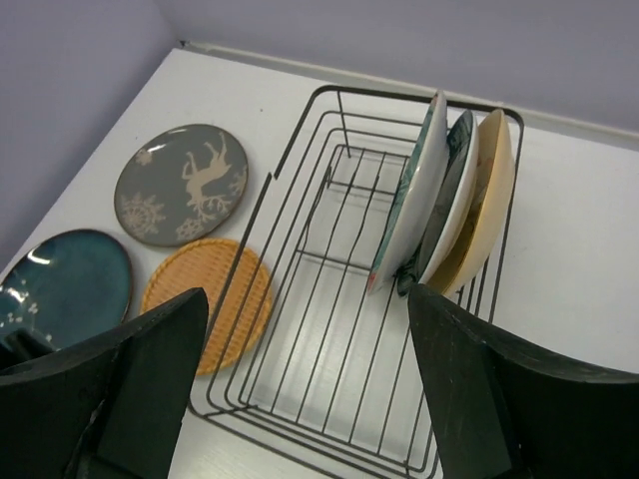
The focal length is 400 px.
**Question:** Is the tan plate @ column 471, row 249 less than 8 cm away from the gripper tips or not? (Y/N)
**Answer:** N.

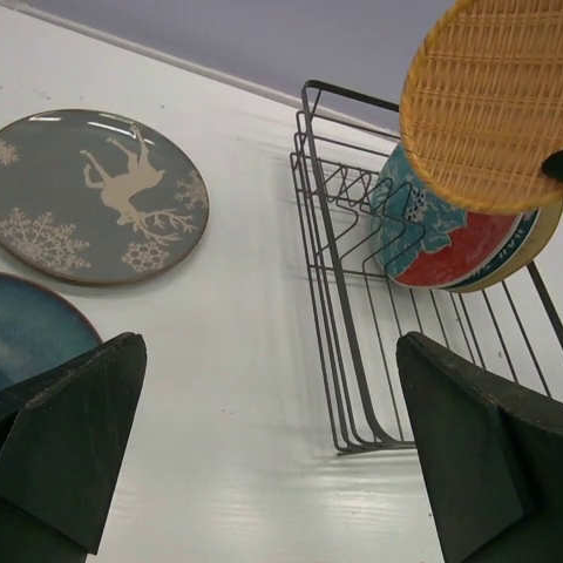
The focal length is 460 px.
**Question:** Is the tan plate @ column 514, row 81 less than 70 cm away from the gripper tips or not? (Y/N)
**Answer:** Y.

